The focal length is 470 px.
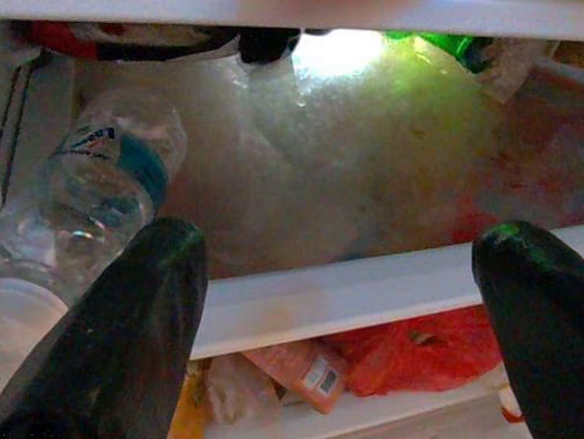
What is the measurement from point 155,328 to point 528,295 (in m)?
0.061

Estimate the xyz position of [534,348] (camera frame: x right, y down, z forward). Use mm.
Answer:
(41, 22, 78)

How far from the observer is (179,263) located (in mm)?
83

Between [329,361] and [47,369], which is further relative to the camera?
[329,361]

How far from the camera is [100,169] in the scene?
0.740 feet

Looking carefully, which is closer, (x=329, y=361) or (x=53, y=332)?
(x=53, y=332)

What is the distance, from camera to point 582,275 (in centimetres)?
7.3

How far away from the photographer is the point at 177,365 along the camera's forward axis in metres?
0.082

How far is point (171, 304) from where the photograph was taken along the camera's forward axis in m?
0.077

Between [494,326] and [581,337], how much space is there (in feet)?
0.095

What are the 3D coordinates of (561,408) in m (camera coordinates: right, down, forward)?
(0.042, 0.029, 0.071)

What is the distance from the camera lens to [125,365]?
0.197 feet

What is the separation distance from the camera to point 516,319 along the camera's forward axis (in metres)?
0.084

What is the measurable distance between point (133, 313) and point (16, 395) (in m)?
0.016

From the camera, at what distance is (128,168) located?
0.786ft

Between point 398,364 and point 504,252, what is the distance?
0.364 metres

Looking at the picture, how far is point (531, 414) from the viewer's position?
0.079 metres

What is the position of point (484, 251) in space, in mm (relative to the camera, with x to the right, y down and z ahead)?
(39, 6, 95)

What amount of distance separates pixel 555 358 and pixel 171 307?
0.201 feet

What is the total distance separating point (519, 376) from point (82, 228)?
16.5cm
